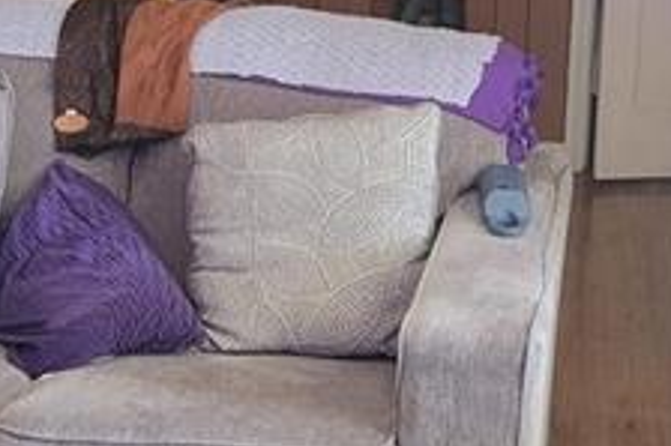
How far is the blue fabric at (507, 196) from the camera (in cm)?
278.7
